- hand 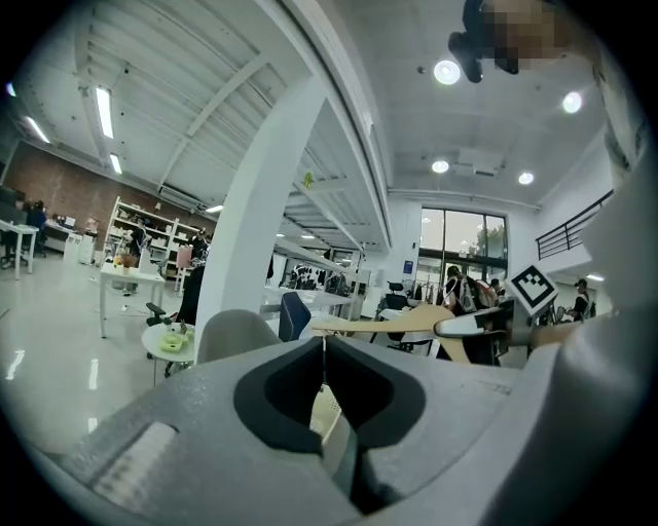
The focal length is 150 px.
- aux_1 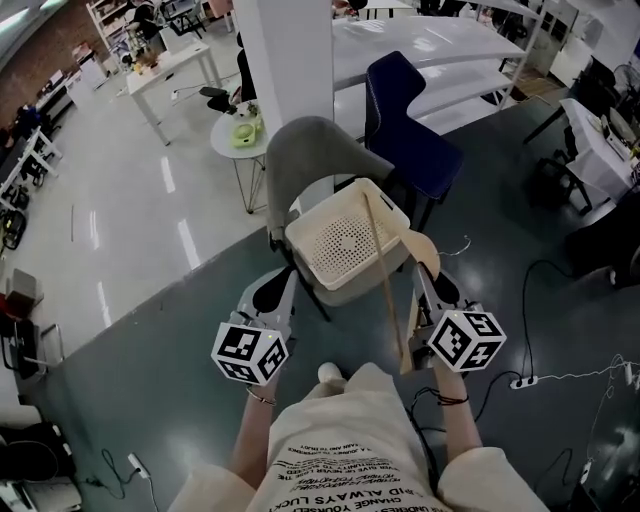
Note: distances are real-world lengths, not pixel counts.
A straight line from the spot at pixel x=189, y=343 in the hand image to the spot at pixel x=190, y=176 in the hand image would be 4.1 m long.
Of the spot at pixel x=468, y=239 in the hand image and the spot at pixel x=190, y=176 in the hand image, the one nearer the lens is the spot at pixel x=190, y=176 in the hand image.
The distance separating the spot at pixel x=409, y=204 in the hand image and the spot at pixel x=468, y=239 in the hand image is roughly 2.6 m.
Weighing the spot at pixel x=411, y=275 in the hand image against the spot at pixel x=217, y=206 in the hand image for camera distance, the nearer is the spot at pixel x=217, y=206 in the hand image.
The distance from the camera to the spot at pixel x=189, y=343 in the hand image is 0.7 m.
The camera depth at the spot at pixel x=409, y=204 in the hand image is 5.3 m.
